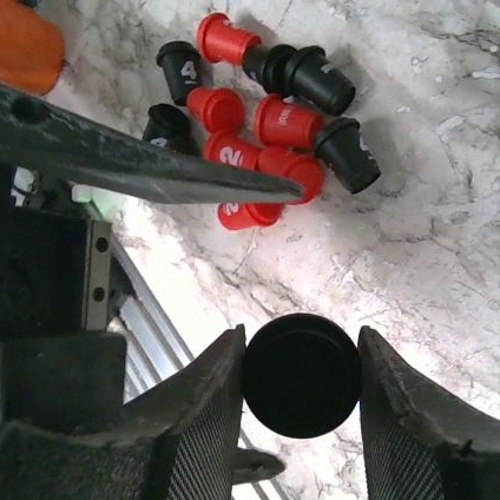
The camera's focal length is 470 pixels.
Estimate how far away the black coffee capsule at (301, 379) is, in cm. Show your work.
Physical size ≈ 3.6 cm
Edge pixels: (301, 314), (301, 438)
Size in pixels = 438 − 314 = 124 px
Distance = focal length × physical size / size in pixels = 470 × 3.6 / 124 = 13.6 cm
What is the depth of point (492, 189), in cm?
27.1
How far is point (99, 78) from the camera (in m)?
0.465
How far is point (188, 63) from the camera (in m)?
0.370
